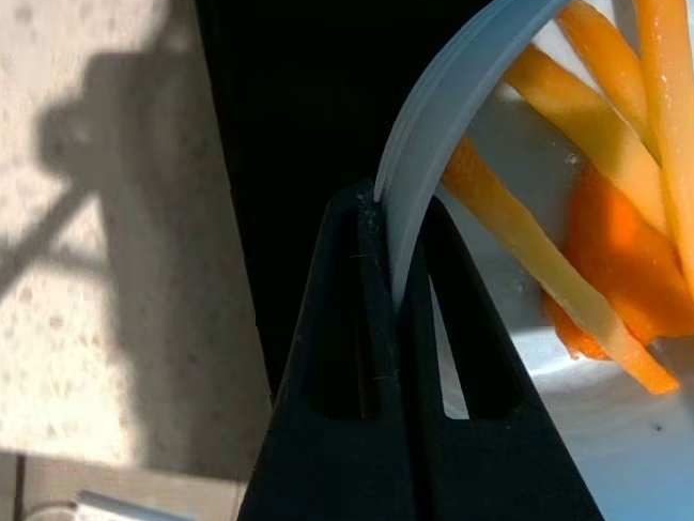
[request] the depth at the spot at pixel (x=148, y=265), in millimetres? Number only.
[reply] 194
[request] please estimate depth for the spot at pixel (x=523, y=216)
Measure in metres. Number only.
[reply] 0.14
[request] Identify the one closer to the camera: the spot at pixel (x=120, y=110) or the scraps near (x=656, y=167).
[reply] scraps near (x=656, y=167)
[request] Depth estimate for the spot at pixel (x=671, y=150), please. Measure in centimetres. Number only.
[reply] 14
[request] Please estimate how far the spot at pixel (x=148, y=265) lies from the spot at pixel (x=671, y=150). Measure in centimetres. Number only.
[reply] 13
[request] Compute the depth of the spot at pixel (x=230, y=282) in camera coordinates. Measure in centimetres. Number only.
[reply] 20
